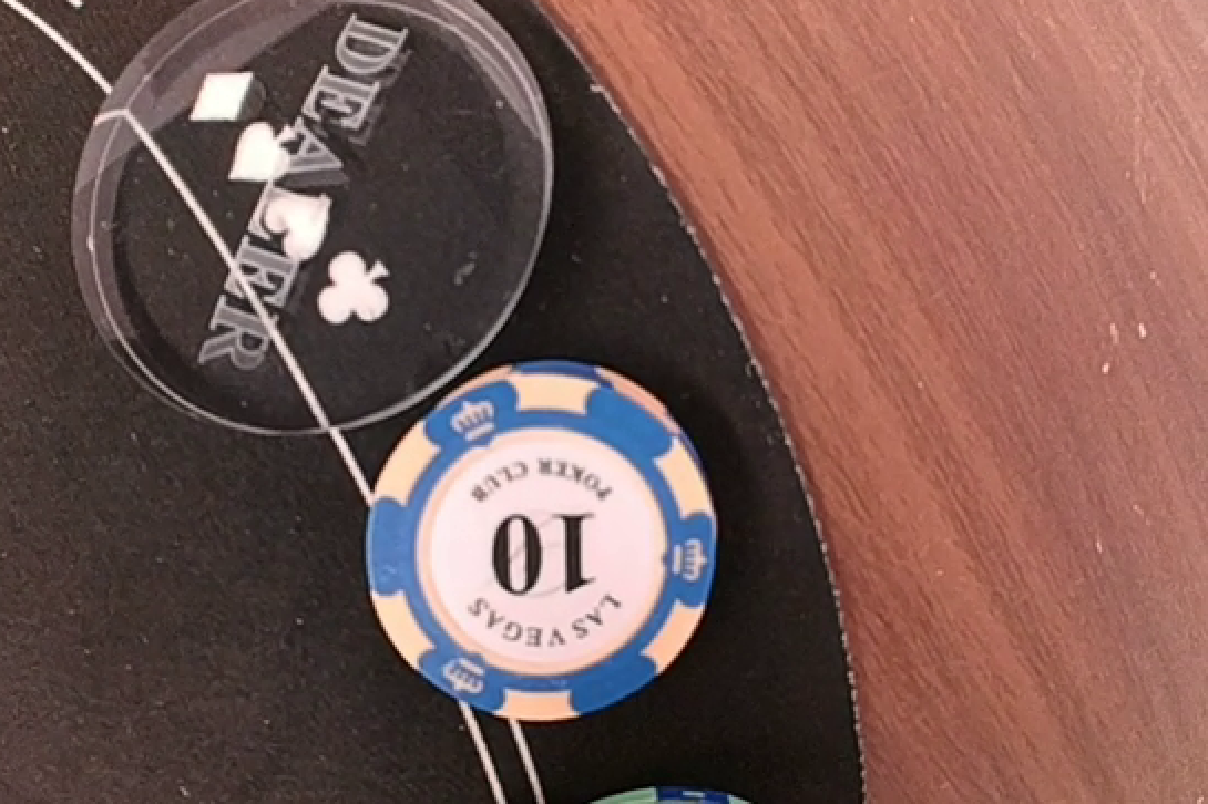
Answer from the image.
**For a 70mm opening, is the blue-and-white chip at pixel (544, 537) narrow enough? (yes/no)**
yes

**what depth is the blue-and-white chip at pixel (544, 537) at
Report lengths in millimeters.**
83

